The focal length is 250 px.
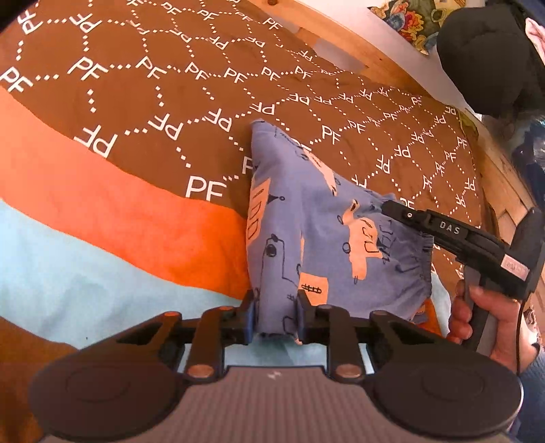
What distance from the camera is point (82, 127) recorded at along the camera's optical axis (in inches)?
5.29

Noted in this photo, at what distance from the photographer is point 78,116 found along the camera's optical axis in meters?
0.132

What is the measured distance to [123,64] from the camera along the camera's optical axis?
0.164m

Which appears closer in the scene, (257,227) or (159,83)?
(257,227)

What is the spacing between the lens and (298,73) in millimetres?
369

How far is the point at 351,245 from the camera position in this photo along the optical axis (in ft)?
0.659

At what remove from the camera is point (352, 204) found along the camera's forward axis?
21.6cm

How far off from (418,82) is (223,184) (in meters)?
0.633

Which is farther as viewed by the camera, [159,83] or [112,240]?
[159,83]

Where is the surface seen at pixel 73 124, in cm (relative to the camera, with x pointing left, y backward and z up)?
(15.0, -12.8, 8.3)

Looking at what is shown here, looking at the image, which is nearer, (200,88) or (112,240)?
(112,240)

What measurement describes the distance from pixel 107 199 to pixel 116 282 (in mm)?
59

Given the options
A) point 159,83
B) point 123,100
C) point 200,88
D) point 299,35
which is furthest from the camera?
point 299,35

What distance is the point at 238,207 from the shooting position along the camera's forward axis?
0.672 feet

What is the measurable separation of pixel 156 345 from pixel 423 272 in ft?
0.762

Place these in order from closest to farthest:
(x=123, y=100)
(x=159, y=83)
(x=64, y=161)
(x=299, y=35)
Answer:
(x=64, y=161) < (x=123, y=100) < (x=159, y=83) < (x=299, y=35)

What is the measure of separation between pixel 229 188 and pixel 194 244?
6.4cm

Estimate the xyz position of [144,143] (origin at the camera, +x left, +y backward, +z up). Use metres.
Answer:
(0.107, -0.177, 0.076)

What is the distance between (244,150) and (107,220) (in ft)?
0.521

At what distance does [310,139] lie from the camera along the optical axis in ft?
0.989

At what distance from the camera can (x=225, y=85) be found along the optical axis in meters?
0.276

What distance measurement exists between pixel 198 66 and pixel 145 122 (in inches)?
5.18

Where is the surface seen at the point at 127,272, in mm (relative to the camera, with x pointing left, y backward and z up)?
(87, -129, -22)
